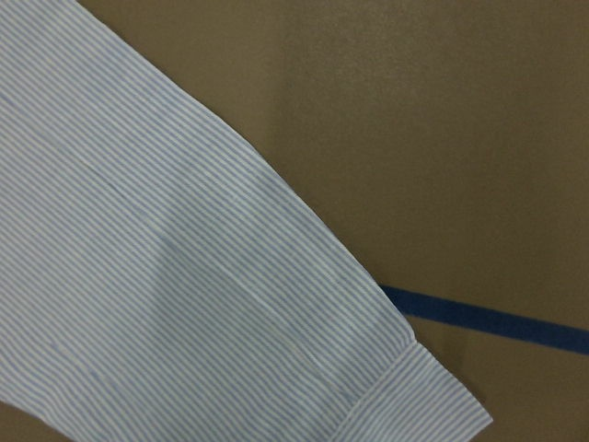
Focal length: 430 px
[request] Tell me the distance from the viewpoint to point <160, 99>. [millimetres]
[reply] 176 millimetres
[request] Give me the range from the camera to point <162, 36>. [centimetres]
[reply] 17.7 centimetres
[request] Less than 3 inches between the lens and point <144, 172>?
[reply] Nope
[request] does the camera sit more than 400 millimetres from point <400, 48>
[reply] Nope
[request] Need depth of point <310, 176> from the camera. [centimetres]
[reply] 17.5 centimetres
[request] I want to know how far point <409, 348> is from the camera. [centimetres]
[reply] 17.2 centimetres
